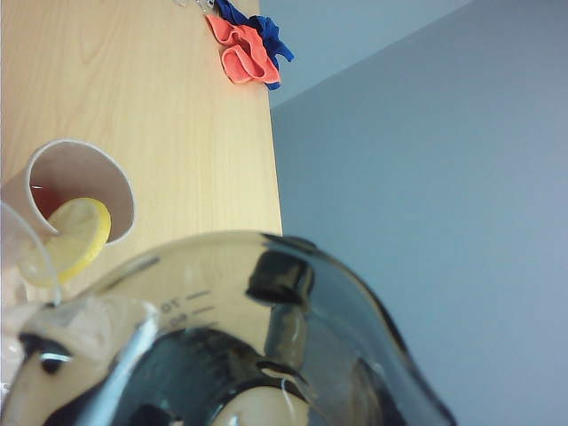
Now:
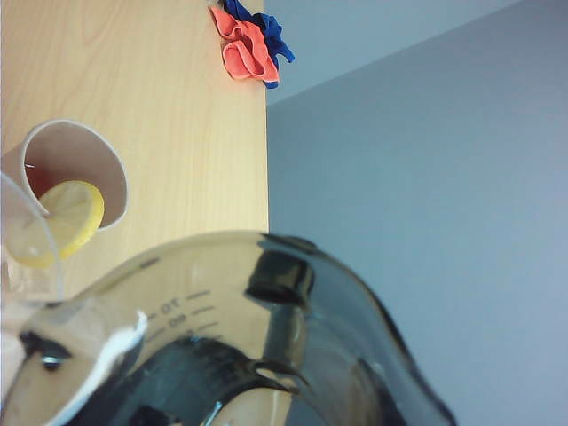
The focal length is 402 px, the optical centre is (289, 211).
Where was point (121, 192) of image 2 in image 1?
[128, 205]
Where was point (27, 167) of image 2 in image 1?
[34, 188]
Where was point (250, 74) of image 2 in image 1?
[251, 78]
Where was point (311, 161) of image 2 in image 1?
[321, 158]
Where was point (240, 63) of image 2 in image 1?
[240, 67]
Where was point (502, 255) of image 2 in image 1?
[524, 236]
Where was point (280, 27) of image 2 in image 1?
[277, 28]
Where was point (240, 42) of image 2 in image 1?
[237, 46]
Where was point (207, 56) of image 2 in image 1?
[206, 63]
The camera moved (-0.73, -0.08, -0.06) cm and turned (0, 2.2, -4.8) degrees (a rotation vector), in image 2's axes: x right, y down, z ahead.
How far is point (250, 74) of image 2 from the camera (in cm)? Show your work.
Match in image 1: (251, 78)
Lens distortion: small
Corrected for the turn = (251, 78) rotated by (0, -2.2, 4.8) degrees = (247, 74)
Shift in x = 247 - 250 = -3 px, too small to triangulate
Depth ≈ 75.7 cm
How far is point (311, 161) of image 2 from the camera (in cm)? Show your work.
Match in image 1: (321, 158)
Lens distortion: small
Corrected for the turn = (321, 158) rotated by (0, -2.2, 4.8) degrees = (310, 160)
Shift in x = 310 - 311 = -1 px, too small to triangulate
Depth ≈ 208.6 cm
